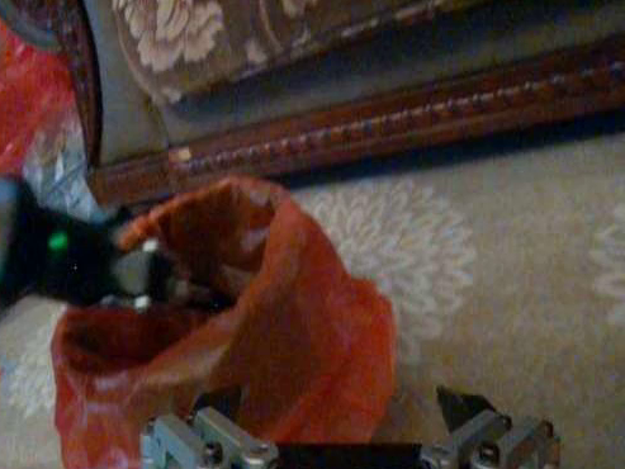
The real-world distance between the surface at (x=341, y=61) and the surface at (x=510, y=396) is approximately 501 mm.
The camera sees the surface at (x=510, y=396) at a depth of 483 mm.
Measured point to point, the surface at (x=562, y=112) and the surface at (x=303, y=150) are 457 mm apart.
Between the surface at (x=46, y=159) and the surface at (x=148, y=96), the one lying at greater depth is the surface at (x=46, y=159).
